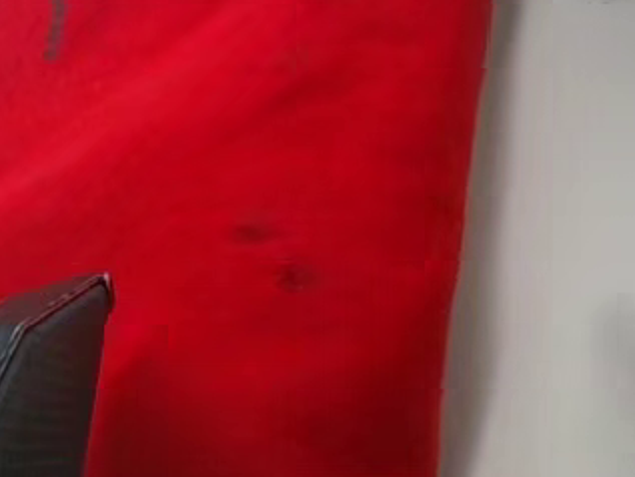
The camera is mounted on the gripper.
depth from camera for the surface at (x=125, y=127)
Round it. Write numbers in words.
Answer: six inches
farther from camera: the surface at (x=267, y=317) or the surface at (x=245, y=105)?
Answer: the surface at (x=245, y=105)
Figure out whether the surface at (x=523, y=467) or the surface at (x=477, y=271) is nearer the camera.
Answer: the surface at (x=523, y=467)
